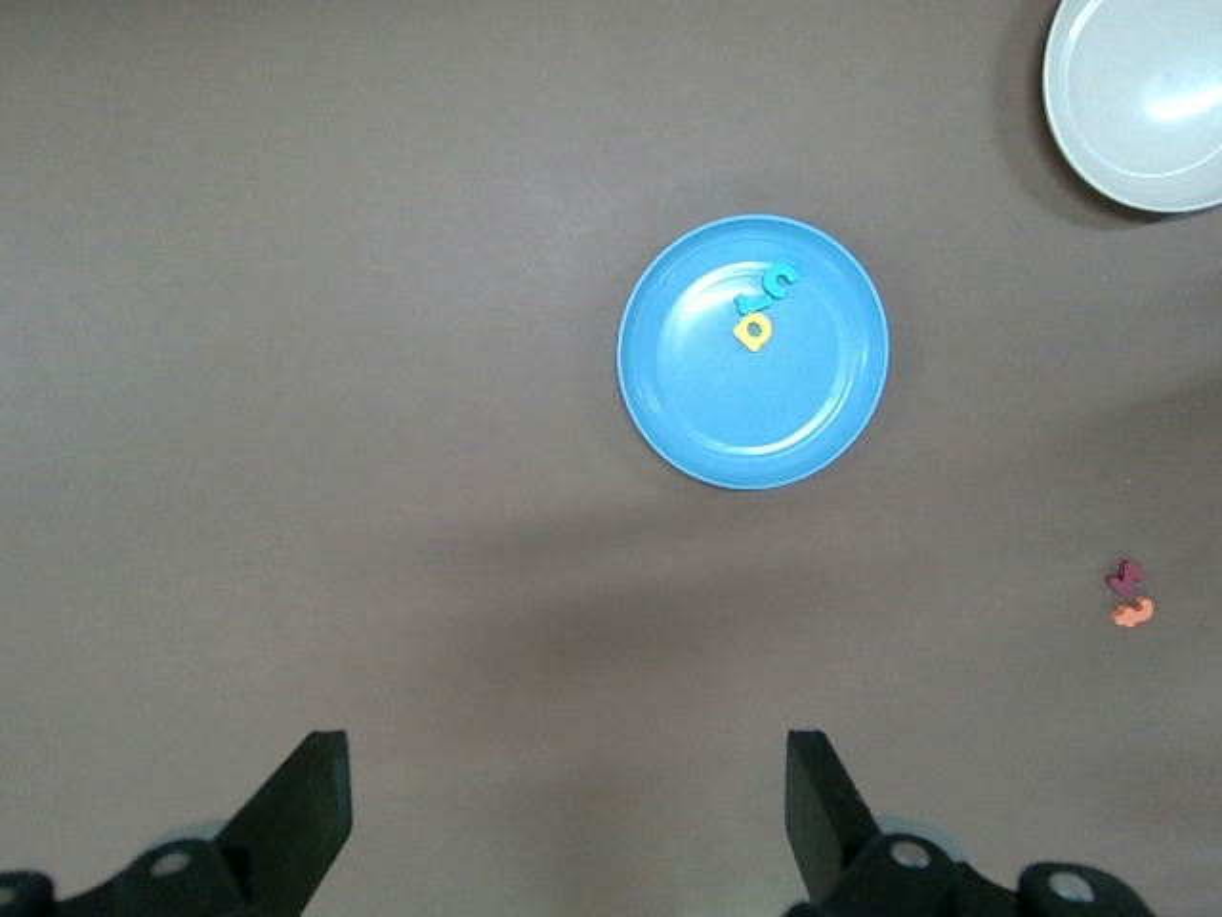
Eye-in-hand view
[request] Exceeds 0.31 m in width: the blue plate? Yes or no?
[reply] No
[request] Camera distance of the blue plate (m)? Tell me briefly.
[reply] Looks like 0.546 m.
